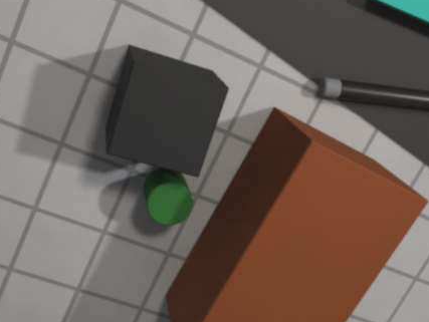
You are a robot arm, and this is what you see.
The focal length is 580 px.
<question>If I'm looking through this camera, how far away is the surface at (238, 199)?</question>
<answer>The surface at (238, 199) sits about 35.3 cm away.</answer>
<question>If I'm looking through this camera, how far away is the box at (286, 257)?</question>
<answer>The box at (286, 257) sits about 32.0 cm away.</answer>
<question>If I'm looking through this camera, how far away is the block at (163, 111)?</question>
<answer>The block at (163, 111) sits about 30.2 cm away.</answer>
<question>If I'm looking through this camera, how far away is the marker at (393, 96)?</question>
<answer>The marker at (393, 96) sits about 36.5 cm away.</answer>
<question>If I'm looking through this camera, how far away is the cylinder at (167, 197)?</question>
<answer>The cylinder at (167, 197) sits about 34.2 cm away.</answer>
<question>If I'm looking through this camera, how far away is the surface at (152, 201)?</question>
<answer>The surface at (152, 201) sits about 34.2 cm away.</answer>
